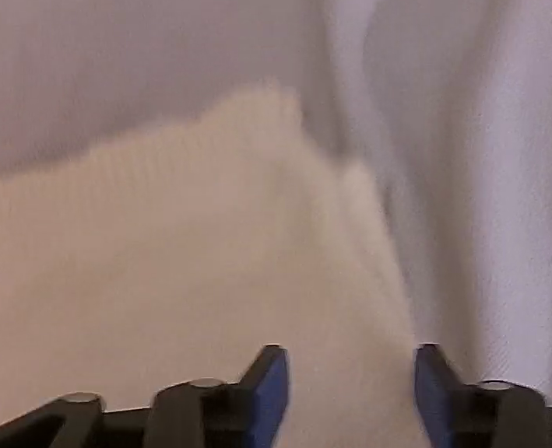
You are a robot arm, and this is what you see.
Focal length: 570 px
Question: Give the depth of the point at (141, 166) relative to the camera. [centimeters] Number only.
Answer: 30.4

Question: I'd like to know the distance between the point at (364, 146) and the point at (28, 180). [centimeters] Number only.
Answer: 19.1

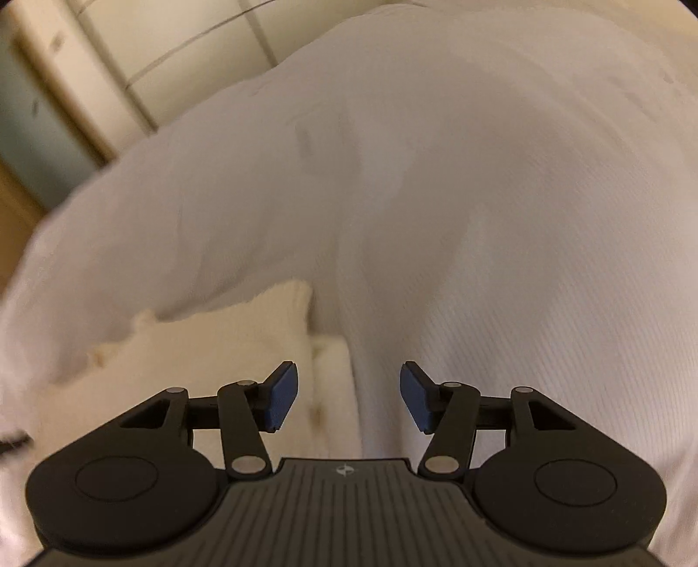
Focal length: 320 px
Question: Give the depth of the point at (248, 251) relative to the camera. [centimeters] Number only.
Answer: 32.4

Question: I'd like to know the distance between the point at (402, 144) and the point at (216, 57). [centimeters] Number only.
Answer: 157.6

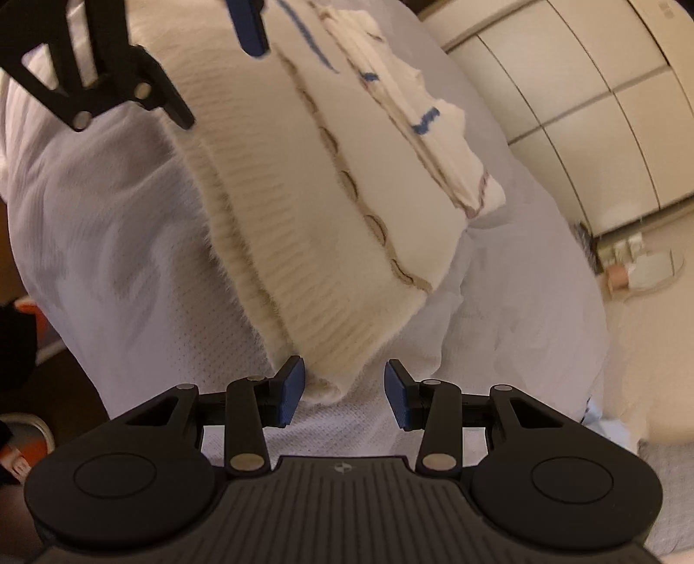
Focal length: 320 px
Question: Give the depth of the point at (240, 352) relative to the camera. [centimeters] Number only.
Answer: 13.6

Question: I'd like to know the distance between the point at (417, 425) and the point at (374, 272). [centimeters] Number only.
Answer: 12.1

